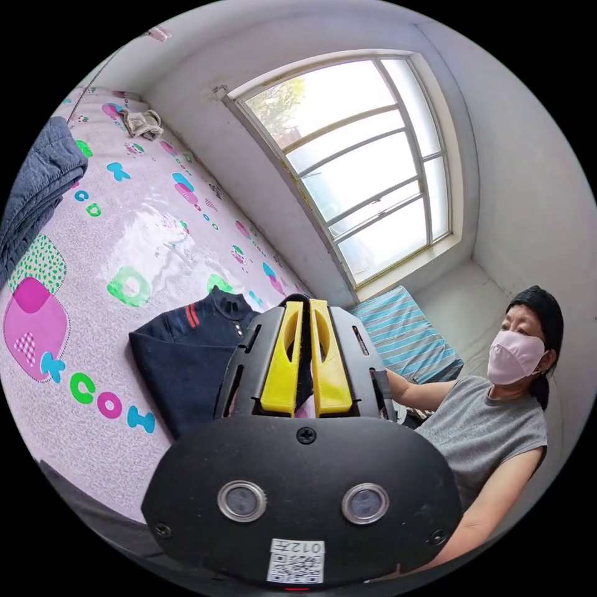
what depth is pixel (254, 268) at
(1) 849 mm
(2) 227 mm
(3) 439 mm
(1)

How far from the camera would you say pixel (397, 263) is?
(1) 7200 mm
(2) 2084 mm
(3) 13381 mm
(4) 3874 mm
(2)

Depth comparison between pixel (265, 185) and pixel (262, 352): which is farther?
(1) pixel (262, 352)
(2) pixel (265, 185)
(2)

